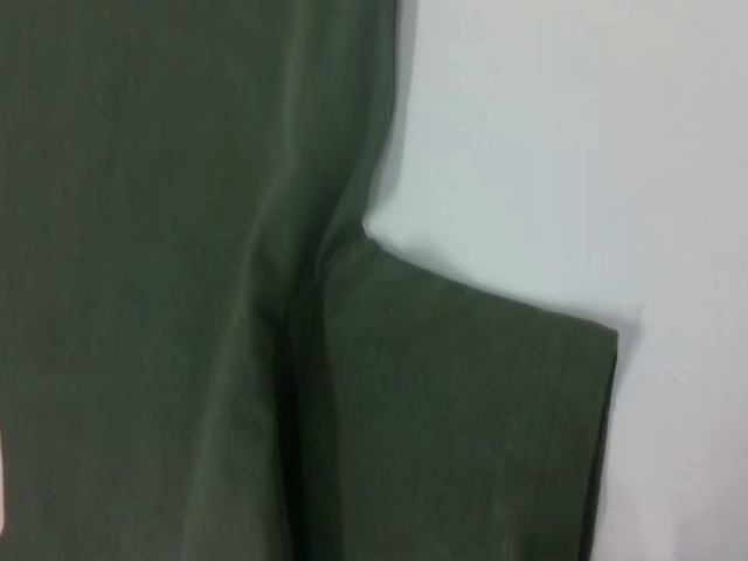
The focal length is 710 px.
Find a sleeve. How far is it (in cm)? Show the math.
Location: (452, 403)
Opposite edges: (299, 399), (608, 401)
Size in the image = √((608 − 299)² + (401 − 399)²) = 309 px
Physical size ≈ 9.6 cm
Depth = focal length × physical size ÷ size in the image = 710 × 9.6 ÷ 309 = 22.1 cm
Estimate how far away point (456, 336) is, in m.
0.22
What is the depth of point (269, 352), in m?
0.22
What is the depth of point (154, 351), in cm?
25.9
